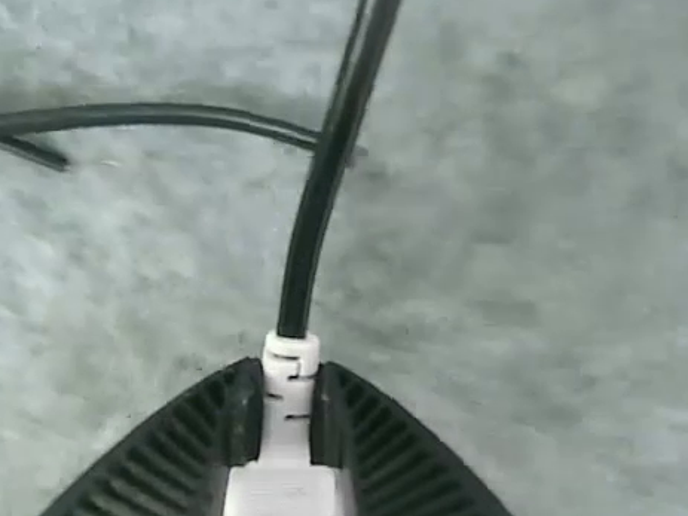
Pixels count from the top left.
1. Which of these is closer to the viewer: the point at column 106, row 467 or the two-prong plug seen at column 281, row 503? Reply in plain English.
Checking the point at column 106, row 467 against the two-prong plug seen at column 281, row 503, the one with less depth is the point at column 106, row 467.
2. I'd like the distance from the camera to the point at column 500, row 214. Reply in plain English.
The z-distance from the camera to the point at column 500, row 214 is 0.151m.
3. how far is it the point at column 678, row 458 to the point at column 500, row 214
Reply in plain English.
Going straight from the point at column 678, row 458 to the point at column 500, row 214 covers 0.084m.
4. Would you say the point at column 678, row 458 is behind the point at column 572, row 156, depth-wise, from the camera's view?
Yes
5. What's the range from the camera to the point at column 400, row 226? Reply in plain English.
The point at column 400, row 226 lies at roughly 0.151m from the camera.
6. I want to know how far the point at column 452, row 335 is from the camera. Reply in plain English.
From where the picture was taken, the point at column 452, row 335 is about 0.160m away.
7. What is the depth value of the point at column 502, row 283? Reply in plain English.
Seen from the camera, the point at column 502, row 283 lies at a depth of 0.156m.
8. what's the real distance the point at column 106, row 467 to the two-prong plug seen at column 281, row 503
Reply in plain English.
A straight line from the point at column 106, row 467 to the two-prong plug seen at column 281, row 503 would be 0.046m long.
